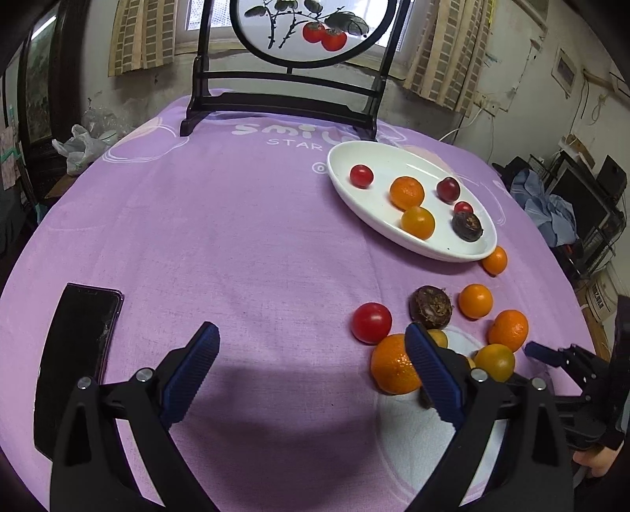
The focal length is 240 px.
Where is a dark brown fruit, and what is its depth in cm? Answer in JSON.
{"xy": [429, 305], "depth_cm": 18.0}
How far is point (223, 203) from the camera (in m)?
0.237
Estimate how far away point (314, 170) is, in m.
0.310
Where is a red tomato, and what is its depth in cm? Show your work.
Position in the image: (370, 326)
Endpoints: (363, 341), (379, 303)
Span in the image = sqrt((379 - 363)**2 + (341 - 303)**2) = 41 px
Real span ~ 2.9 cm
Distance = focal length * real span / span in the image = 240 * 2.9 / 41 = 17.0 cm
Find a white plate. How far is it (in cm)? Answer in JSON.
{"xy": [390, 162], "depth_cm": 36.2}
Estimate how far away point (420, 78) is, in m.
0.687
